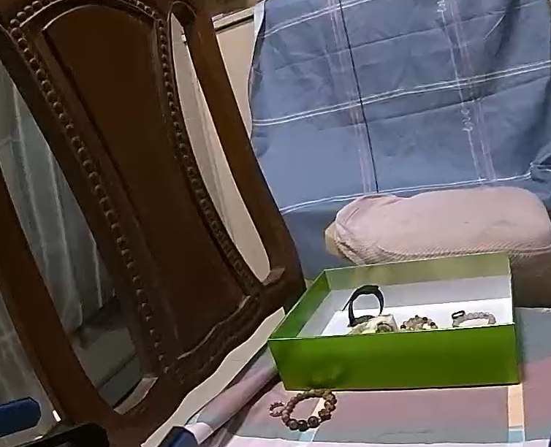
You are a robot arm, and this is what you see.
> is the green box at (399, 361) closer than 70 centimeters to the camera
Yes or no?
yes
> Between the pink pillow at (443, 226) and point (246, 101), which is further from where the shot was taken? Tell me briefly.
It's point (246, 101).
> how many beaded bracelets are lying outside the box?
There is one beaded bracelet outside the box.
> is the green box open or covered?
open
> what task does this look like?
sorting bracelets with a box
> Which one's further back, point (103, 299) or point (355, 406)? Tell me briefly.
I think point (103, 299).
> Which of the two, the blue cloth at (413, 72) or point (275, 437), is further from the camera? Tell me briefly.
The blue cloth at (413, 72) lies farther out.
